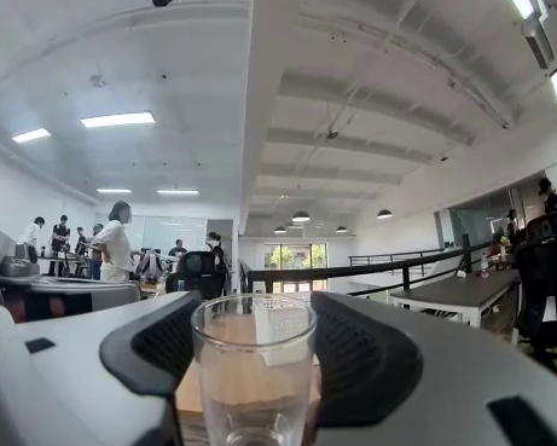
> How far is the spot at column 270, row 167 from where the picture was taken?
roughly 512.2 centimetres
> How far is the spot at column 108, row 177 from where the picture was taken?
roughly 472.7 centimetres
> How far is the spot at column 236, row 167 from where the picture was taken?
roughly 500.5 centimetres
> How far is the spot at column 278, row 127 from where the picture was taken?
roughly 357.1 centimetres
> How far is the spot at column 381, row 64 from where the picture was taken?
roughly 195.8 centimetres
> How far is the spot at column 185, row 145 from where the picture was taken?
roughly 378.5 centimetres
